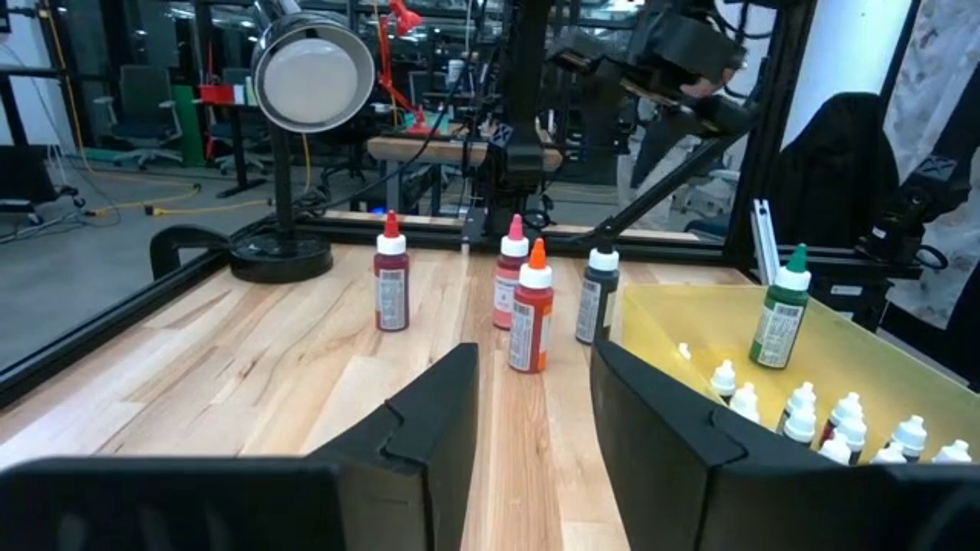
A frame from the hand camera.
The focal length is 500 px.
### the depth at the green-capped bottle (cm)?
roughly 46.0 cm

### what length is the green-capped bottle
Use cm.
roughly 12.1 cm

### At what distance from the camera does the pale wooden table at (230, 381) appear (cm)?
roughly 40.6 cm

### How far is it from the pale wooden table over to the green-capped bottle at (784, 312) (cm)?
roughly 49.5 cm

